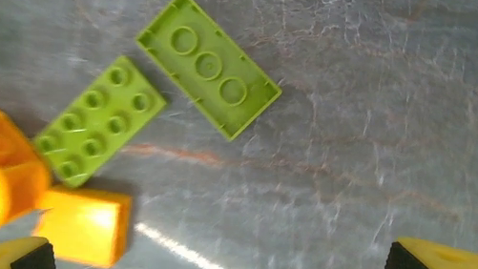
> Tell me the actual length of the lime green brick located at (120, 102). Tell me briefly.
Taking its longest dimension, the lime green brick located at (120, 102) measures about 6.3 cm.
